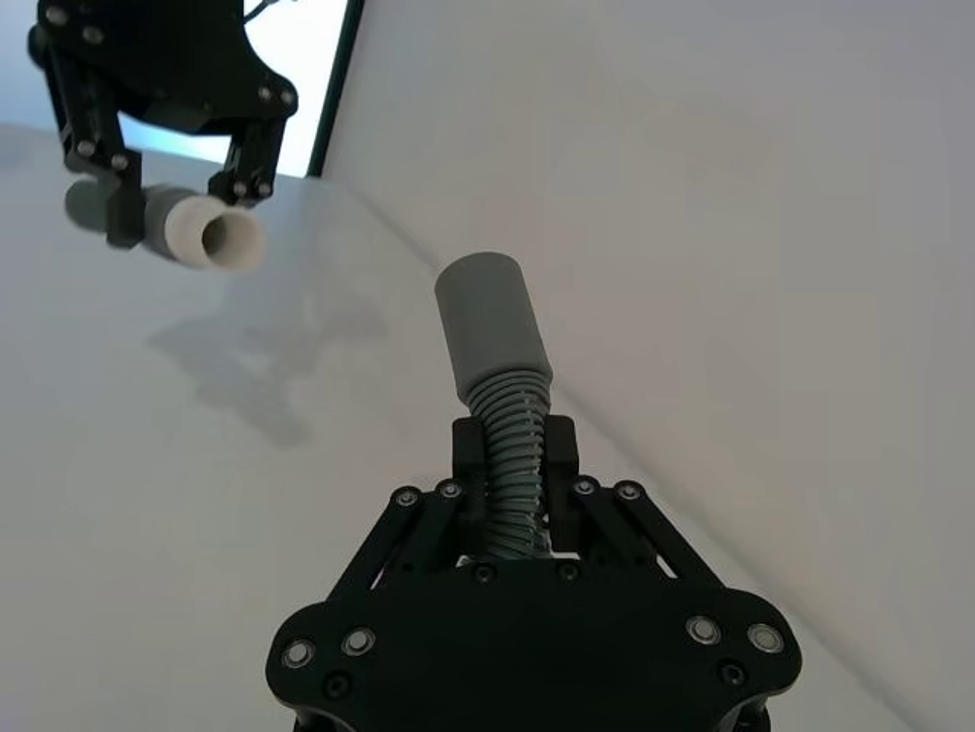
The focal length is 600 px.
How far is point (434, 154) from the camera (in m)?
0.774
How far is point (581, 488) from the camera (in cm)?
15.5
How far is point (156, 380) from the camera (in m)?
0.394
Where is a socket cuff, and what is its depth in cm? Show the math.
Location: (491, 322)
Edge pixels: (445, 334), (532, 309)
Apparent size = sqrt((532 - 445)^2 + (334 - 309)^2) = 91 px
True size ≈ 2.8 cm
Distance = focal length * true size / apparent size = 600 * 2.8 / 91 = 18.5 cm
